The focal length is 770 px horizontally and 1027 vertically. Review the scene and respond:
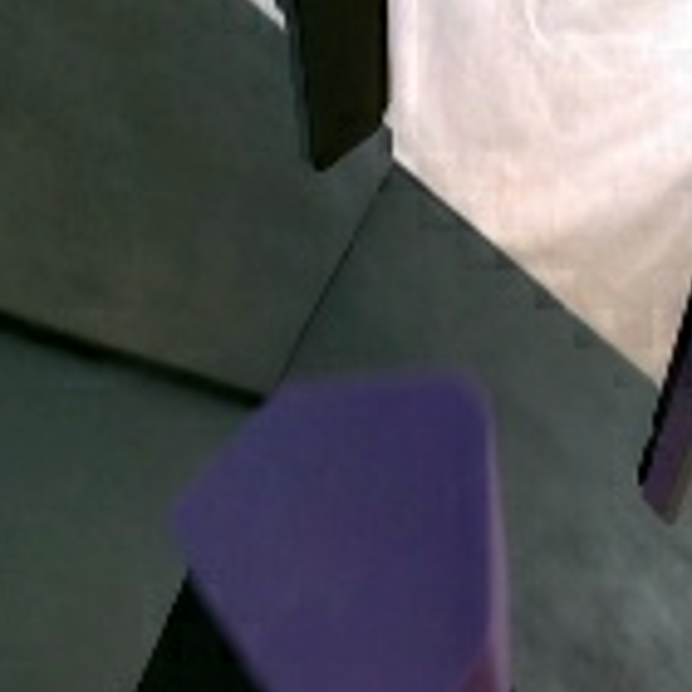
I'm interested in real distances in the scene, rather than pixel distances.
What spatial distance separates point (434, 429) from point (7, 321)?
0.30 metres

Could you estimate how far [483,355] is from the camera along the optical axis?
20.05 inches

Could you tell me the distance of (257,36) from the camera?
1.756 ft

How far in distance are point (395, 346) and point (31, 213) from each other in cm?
22.8

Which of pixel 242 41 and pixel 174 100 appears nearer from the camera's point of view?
pixel 174 100

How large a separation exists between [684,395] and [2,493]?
0.24 meters

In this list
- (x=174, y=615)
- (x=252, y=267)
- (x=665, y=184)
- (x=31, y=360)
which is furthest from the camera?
(x=665, y=184)

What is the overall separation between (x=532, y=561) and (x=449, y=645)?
323mm

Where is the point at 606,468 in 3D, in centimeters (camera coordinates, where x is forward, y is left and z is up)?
(44.8, -15.7, -5.5)

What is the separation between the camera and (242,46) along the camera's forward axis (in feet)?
1.71

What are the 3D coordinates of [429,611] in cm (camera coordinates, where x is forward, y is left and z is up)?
(11.1, -1.2, -2.9)

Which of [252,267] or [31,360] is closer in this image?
[31,360]

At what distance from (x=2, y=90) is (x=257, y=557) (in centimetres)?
32.2

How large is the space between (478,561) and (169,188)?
375 millimetres

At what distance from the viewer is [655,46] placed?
25.10 inches

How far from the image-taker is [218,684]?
0.612ft

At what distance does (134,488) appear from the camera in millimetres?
337

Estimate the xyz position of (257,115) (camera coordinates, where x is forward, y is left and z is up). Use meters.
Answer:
(0.525, 0.056, 0.112)

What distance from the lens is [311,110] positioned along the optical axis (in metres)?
0.15

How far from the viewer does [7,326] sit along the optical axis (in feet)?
1.25

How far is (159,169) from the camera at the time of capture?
17.87 inches

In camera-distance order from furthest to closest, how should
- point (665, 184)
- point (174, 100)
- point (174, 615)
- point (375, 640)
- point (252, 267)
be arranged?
point (665, 184) > point (252, 267) > point (174, 100) > point (174, 615) > point (375, 640)

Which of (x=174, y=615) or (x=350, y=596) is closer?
(x=350, y=596)
